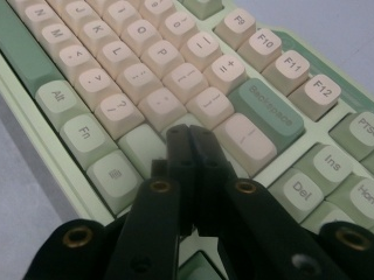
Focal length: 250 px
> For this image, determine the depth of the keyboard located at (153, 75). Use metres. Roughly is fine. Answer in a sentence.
The keyboard located at (153, 75) appears at a camera distance of 0.13 m.
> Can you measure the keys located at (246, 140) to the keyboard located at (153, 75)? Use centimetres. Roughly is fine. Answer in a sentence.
The real-world distance between the keys located at (246, 140) and the keyboard located at (153, 75) is approximately 5 cm.
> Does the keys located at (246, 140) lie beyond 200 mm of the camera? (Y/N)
N.
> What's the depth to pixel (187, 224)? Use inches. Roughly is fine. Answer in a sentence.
The estimated depth of pixel (187, 224) from the camera is 3 in.
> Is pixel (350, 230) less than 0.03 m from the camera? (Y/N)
N.
